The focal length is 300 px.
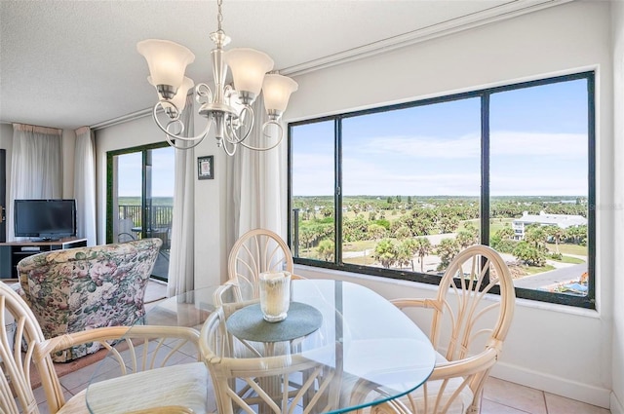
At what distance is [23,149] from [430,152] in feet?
19.6

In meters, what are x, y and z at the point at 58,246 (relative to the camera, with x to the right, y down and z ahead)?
(-3.70, 0.58, 4.42)

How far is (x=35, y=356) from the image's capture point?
3.63 feet

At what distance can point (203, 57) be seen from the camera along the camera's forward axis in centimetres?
264

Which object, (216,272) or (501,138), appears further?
(216,272)

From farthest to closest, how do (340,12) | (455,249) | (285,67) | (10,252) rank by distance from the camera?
1. (10,252)
2. (285,67)
3. (455,249)
4. (340,12)

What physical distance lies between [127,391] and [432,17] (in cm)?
268

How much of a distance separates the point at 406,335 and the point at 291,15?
80.4 inches

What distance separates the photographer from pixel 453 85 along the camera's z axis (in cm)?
222

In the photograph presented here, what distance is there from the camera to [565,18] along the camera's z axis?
1862 mm

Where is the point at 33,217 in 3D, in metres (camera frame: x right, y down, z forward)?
(-4.17, 0.16, 4.53)

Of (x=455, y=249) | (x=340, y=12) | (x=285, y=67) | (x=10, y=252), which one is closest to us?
(x=340, y=12)

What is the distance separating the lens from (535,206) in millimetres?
2076

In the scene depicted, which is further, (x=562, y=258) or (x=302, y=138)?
(x=302, y=138)

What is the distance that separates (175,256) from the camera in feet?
12.1

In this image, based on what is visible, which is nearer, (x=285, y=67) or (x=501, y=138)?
(x=501, y=138)

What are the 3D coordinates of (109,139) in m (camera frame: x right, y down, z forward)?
(-3.34, -1.11, 4.98)

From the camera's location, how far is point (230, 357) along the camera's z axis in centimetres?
108

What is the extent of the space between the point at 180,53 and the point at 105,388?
4.58 feet

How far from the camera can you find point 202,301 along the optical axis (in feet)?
5.98

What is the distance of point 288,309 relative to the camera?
56.7 inches

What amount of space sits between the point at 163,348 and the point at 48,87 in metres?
3.15

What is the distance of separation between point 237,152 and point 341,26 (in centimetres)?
160
